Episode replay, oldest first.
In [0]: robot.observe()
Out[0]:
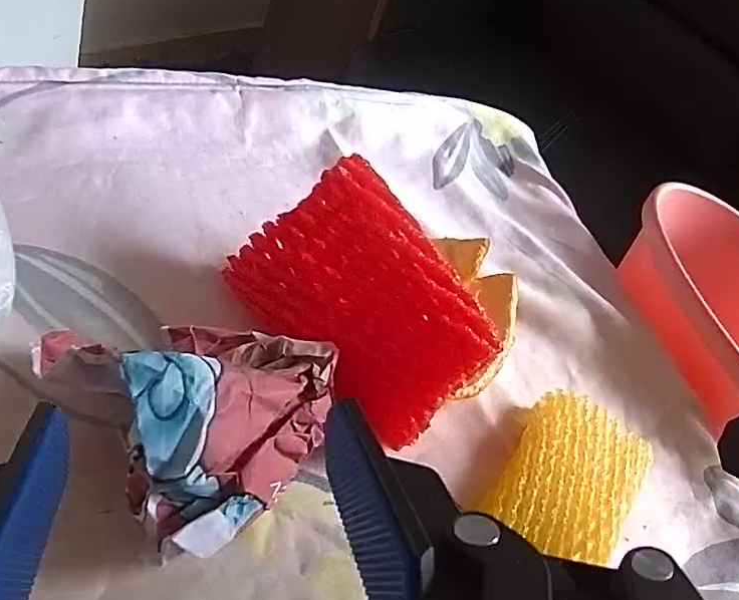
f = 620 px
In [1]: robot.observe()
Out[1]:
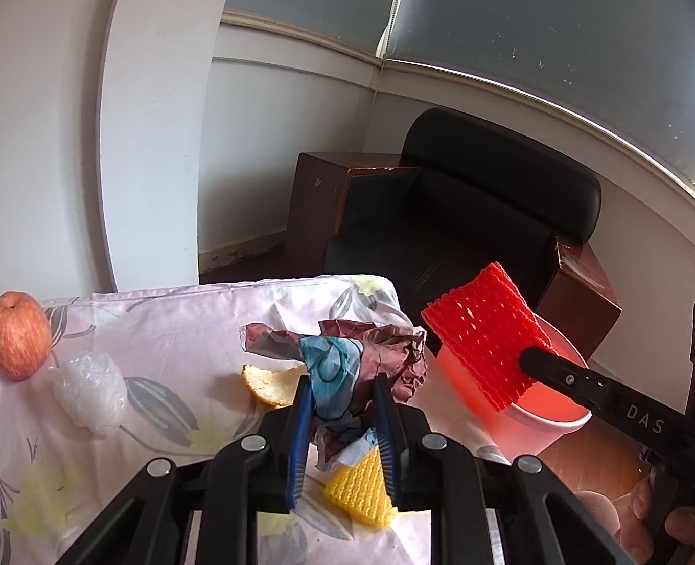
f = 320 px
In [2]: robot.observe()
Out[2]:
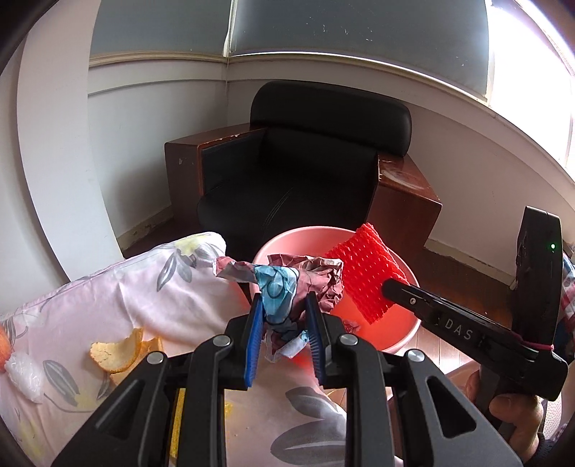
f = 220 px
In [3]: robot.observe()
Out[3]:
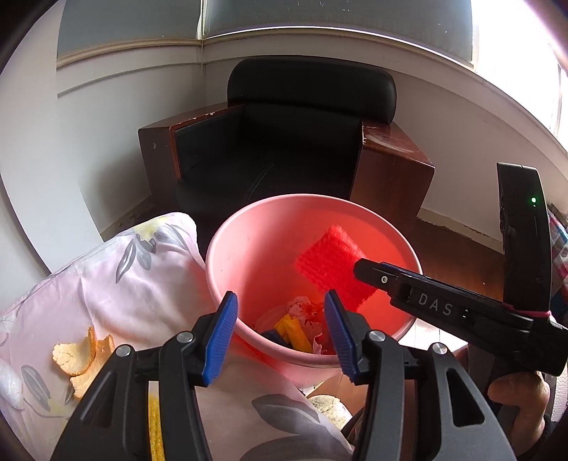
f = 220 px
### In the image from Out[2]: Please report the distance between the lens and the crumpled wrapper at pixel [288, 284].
~115 mm.

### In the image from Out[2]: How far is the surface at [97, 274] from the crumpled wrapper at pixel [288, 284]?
~301 mm.

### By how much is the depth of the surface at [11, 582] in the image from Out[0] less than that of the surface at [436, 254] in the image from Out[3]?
905 mm.

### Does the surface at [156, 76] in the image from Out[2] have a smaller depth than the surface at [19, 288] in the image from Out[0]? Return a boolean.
False

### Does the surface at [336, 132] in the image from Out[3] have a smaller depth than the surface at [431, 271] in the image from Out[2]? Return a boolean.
True

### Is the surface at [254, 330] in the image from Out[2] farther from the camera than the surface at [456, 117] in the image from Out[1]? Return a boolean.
False

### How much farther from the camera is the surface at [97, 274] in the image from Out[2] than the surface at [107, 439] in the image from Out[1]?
64 mm.

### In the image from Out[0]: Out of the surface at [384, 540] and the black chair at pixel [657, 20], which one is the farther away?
The black chair at pixel [657, 20].

